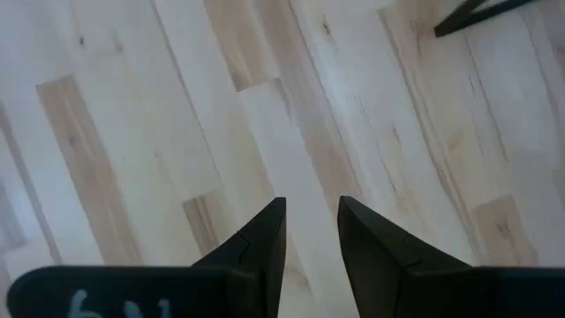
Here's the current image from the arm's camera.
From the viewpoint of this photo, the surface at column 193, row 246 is 275 mm away.
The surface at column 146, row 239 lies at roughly 275 mm from the camera.
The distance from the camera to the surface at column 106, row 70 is 274 mm.
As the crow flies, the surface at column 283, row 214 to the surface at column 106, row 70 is 271 mm.
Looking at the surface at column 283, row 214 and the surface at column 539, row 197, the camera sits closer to the surface at column 283, row 214.
